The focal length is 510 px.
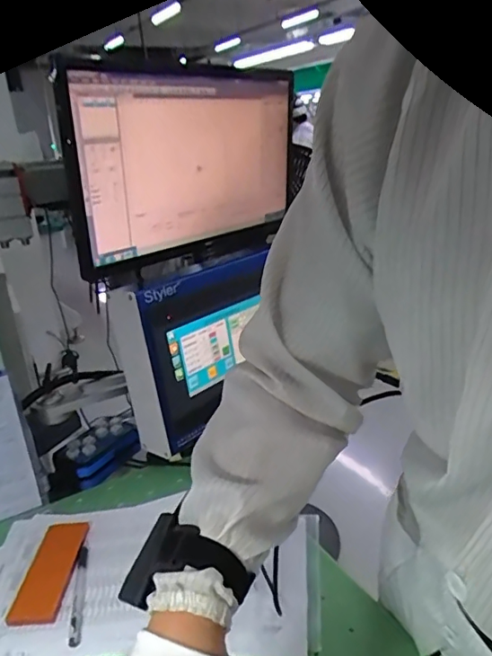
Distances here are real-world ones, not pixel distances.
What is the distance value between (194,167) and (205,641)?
0.627 metres

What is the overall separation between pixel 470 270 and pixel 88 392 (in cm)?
76.2

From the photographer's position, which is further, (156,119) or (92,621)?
(156,119)

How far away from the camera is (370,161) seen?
26.5cm

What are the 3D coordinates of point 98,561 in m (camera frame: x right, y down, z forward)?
(-0.195, 0.308, 0.672)

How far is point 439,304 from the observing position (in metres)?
0.267

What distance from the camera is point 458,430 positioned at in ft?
0.931

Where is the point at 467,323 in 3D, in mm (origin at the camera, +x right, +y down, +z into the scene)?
(114, -2, 261)

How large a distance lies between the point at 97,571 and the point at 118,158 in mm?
535

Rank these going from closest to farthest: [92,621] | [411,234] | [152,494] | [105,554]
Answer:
[411,234], [92,621], [105,554], [152,494]

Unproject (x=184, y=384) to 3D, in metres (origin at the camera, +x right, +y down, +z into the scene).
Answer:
(-0.096, 0.087, 0.791)

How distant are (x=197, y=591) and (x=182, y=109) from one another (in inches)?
24.92

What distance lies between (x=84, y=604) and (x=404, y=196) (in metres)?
0.591

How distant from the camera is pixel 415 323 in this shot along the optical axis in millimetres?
286

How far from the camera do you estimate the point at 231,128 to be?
810 mm

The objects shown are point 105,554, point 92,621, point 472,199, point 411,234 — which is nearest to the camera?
point 472,199

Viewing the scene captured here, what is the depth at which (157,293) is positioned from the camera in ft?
2.451

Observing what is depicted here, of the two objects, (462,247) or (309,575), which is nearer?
(462,247)

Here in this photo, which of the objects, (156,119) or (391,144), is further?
(156,119)

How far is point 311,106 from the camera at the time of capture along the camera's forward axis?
1.000 metres

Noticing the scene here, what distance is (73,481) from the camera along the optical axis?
2.778 ft

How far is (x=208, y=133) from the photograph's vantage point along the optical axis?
2.544 feet

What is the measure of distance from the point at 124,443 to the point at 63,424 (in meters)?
0.114
